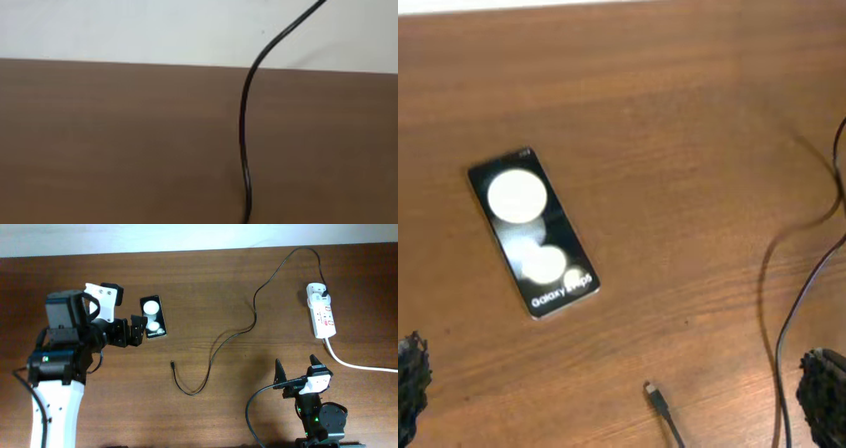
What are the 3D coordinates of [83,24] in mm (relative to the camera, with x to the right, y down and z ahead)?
(-152, -119, 664)

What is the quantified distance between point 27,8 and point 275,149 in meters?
0.421

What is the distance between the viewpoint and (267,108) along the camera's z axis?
52.3 centimetres

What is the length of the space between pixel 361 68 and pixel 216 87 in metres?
0.195

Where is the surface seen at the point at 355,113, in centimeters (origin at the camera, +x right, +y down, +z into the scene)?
(17.6, 0.2, 49.4)

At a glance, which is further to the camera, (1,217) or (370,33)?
(370,33)

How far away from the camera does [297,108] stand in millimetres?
516

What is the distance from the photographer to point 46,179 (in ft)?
1.452

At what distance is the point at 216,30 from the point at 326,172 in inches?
11.07

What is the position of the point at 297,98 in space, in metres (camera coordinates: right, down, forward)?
(0.119, -0.017, 0.538)

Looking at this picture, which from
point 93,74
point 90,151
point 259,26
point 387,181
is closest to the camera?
point 387,181

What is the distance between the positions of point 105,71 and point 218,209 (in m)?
0.344

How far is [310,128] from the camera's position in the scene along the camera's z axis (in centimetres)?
47.3

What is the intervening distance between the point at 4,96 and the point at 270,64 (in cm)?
33.5

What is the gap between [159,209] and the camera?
387mm

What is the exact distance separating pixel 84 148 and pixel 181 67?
0.212m

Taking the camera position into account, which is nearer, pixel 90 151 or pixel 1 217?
pixel 1 217

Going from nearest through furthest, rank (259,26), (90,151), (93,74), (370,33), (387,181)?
1. (387,181)
2. (90,151)
3. (370,33)
4. (259,26)
5. (93,74)

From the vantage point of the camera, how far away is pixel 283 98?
54.1 cm

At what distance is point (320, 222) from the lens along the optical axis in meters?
0.349

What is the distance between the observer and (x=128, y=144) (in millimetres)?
483

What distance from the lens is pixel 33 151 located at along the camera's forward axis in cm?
48.8

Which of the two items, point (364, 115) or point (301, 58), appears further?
point (301, 58)
